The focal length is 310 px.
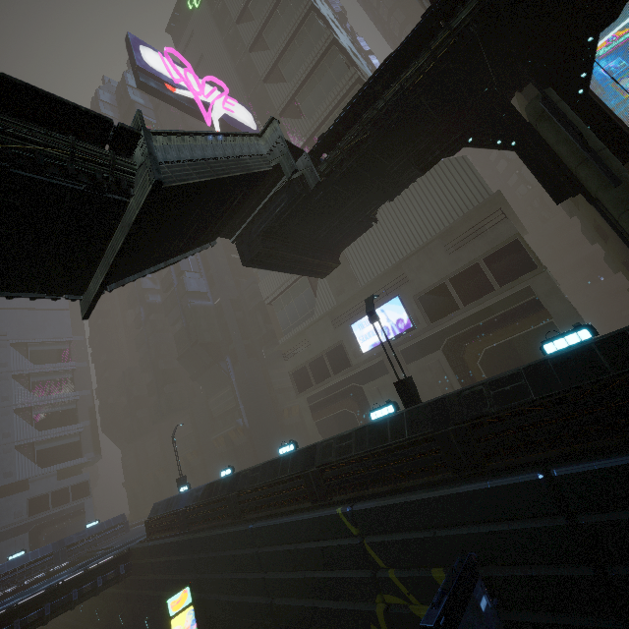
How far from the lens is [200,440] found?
148ft

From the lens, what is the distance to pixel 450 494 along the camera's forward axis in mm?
8344

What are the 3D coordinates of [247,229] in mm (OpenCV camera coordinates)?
(-3134, -3958, 14641)

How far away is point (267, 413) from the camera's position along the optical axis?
37.8 meters

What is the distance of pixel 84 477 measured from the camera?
53781mm

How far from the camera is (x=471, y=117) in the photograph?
11555 millimetres

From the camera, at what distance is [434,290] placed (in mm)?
23969

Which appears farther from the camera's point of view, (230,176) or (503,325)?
(503,325)

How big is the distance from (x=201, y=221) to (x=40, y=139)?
18.0 feet

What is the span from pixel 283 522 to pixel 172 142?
538 inches

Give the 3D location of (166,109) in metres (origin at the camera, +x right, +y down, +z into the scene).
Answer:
(-25.69, -35.59, 54.62)

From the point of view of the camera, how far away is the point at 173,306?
4372cm

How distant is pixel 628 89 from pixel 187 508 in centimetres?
3038

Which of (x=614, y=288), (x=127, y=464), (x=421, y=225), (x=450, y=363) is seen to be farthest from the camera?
(x=127, y=464)

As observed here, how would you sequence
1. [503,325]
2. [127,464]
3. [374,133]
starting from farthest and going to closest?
[127,464] → [503,325] → [374,133]

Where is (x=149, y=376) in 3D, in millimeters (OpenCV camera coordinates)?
(-26679, 10114, 50969)

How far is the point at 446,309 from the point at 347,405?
1233cm

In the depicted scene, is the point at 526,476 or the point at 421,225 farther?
the point at 421,225

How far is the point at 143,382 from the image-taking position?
183 ft

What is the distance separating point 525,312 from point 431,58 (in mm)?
16150

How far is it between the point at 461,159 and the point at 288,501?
24.3 meters

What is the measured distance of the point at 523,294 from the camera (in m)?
20.2

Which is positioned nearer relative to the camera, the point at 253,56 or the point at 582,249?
the point at 253,56
